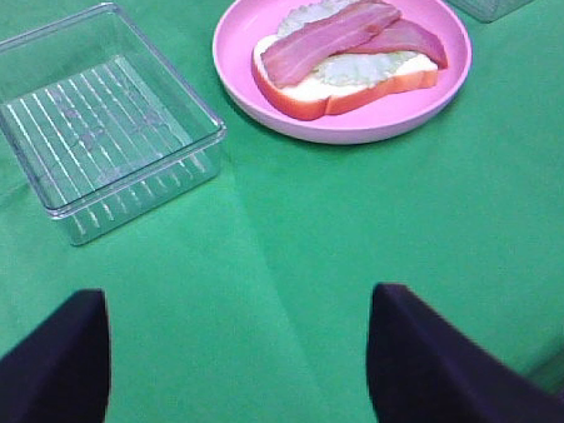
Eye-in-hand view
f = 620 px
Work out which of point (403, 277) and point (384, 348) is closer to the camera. point (384, 348)
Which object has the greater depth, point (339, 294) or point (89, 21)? point (89, 21)
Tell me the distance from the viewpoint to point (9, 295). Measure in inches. 15.8 in
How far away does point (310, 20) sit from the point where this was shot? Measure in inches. 20.8 in
